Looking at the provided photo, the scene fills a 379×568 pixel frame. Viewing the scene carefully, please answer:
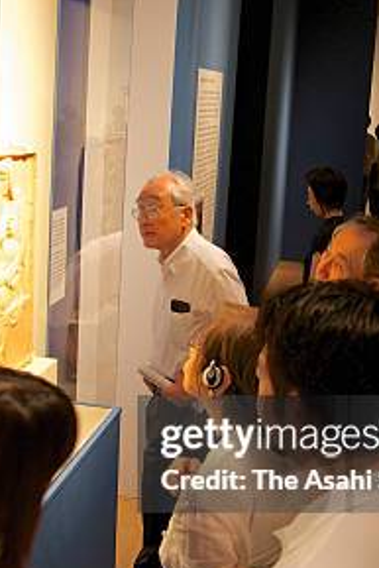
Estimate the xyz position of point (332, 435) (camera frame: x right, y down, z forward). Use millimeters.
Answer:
(186, 195, 1309)

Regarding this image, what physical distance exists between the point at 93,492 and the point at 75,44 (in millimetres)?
1206

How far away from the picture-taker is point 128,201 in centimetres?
441

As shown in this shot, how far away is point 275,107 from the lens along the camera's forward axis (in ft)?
28.0

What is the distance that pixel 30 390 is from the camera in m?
1.19

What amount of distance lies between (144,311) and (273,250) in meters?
6.23

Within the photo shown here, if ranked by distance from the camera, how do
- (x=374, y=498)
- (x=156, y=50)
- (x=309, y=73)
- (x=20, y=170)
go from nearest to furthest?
(x=374, y=498) → (x=20, y=170) → (x=156, y=50) → (x=309, y=73)

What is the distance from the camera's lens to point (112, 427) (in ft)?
9.04

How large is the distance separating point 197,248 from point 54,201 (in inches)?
34.7

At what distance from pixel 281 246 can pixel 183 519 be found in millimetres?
10243

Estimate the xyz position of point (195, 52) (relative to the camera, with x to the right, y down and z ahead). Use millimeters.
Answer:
(27, -1075, 4664)

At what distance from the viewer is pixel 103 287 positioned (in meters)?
2.96

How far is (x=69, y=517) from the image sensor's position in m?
2.42

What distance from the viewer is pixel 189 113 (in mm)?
4560

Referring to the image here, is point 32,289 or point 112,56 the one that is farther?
point 112,56

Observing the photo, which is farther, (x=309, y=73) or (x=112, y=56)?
(x=309, y=73)

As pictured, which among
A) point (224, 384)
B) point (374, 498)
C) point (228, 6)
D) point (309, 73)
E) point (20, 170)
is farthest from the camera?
point (309, 73)

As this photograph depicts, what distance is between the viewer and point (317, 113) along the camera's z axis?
38.2 ft

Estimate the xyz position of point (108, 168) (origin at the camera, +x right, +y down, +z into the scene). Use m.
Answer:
(-0.23, -0.34, 2.94)

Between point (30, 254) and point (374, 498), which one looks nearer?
point (374, 498)

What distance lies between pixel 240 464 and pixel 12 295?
0.82m

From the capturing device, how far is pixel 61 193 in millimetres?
2766

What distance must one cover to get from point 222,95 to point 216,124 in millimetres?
298
